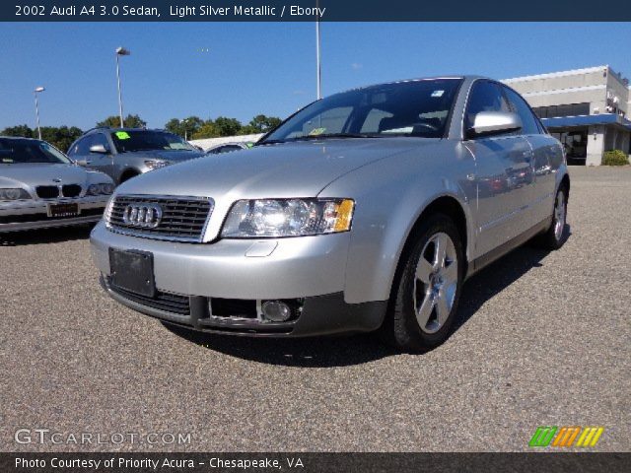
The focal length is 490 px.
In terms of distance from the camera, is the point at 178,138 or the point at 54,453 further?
the point at 178,138

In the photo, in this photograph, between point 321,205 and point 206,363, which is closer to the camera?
point 321,205

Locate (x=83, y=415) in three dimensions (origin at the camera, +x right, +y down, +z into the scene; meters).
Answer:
(-0.96, 0.74, 2.02)

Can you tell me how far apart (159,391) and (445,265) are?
5.23 feet

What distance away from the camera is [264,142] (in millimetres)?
3607

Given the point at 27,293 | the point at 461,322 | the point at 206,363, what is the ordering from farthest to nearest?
the point at 27,293
the point at 461,322
the point at 206,363

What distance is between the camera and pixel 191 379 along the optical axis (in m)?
2.31

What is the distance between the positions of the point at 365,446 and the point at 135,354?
1.40m

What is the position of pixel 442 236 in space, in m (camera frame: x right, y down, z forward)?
(0.67, 0.00, 2.58)

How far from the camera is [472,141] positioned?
297cm

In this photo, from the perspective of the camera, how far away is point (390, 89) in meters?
3.53

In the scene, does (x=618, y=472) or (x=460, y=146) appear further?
(x=460, y=146)

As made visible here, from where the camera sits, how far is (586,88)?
34875 millimetres

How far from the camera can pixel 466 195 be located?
2.72 meters

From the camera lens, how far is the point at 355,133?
3.19 meters

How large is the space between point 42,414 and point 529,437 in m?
1.95

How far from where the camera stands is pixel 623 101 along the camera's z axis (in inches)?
1623

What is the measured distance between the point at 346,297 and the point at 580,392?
1086 millimetres

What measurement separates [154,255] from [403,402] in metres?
1.28

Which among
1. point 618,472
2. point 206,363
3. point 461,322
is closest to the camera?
point 618,472

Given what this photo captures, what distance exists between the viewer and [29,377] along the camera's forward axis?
2.35 metres

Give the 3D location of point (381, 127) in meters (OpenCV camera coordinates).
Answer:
(0.43, -0.71, 3.19)

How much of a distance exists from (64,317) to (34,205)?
3048mm
